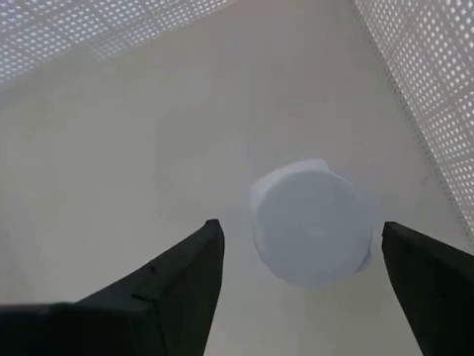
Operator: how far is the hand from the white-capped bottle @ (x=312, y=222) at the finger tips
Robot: 0.4 cm
